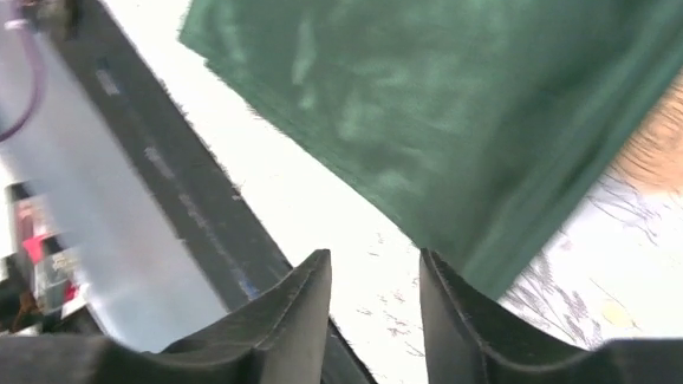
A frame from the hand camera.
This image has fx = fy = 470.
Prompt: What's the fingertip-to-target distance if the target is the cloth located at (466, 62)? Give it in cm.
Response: 9.5 cm.

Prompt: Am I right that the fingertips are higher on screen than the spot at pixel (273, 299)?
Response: Yes.

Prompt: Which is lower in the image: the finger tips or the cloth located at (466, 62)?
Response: The finger tips.

